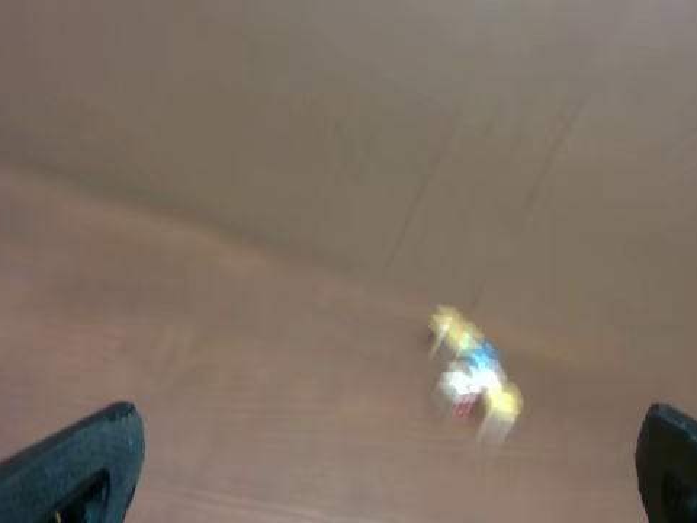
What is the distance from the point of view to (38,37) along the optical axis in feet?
1.731

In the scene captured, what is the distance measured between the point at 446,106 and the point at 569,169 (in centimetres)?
19.1

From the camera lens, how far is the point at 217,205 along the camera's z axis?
61.0 centimetres

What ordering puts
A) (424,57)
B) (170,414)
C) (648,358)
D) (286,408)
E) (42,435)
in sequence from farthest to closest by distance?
(648,358), (424,57), (286,408), (170,414), (42,435)

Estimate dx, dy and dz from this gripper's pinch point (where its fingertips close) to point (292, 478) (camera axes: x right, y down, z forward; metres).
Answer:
(-0.044, 0.114, 0.229)

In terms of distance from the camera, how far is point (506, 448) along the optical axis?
43.3 cm

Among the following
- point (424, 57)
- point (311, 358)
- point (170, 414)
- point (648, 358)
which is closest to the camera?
point (170, 414)

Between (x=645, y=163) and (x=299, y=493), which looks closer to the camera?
(x=299, y=493)

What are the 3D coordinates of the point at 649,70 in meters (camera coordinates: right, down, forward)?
(0.375, -0.238, 0.556)

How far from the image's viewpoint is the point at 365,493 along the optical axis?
33.3cm

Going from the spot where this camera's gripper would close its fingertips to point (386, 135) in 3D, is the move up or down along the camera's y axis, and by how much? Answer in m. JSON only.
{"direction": "up", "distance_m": 0.188}

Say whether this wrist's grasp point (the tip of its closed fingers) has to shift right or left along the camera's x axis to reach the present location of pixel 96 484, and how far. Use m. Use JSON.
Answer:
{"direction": "left", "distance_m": 0.047}

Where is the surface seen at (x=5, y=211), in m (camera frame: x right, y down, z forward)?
(-0.341, -0.050, 0.493)

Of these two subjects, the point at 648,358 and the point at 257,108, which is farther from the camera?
the point at 648,358

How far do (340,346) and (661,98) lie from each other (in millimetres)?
511

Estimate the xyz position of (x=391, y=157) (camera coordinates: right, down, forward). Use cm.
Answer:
(5.5, -13.0, 59.1)

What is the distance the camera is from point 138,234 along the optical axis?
1.798ft

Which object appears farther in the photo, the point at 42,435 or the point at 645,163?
the point at 645,163

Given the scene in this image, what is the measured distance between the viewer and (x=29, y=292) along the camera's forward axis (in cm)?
40.0

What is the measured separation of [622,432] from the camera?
0.533 meters

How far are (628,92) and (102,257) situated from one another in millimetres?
635

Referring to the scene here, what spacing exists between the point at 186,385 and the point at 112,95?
0.368 metres

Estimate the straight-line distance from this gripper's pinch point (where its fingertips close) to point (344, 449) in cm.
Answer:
29.1

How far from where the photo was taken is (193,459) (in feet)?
1.024

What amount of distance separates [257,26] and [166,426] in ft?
1.379

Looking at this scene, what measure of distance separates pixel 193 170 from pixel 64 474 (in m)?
0.558

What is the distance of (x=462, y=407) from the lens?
17.50 inches
